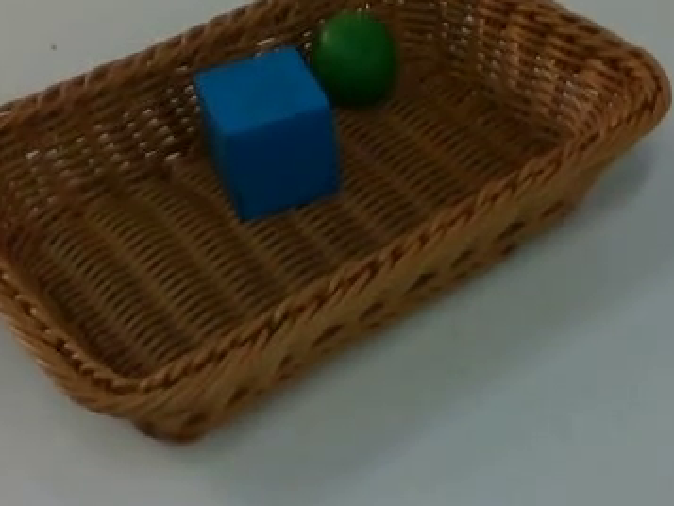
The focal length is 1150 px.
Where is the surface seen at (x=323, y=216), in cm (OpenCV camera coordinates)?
(-0.6, -1.7, 52.9)

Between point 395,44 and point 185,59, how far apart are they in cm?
10.5

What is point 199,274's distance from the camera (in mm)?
503

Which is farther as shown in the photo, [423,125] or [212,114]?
[423,125]

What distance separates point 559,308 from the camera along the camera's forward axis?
0.498 meters

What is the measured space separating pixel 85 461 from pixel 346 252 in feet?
0.484

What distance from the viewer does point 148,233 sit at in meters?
0.522

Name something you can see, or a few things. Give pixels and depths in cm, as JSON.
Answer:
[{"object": "blue cube", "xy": [267, 131], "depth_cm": 49.3}]

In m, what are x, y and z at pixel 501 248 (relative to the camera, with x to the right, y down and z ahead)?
(0.071, -0.002, 0.498)

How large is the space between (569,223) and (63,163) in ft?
0.765

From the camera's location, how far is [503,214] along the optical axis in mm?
465

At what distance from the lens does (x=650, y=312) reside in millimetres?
496

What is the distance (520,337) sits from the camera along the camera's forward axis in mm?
487

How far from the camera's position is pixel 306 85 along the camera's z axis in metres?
0.511

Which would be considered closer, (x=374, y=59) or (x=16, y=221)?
(x=16, y=221)

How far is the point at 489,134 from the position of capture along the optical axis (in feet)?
1.863

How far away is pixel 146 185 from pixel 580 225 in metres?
0.203

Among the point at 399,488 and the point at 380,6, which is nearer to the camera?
the point at 399,488
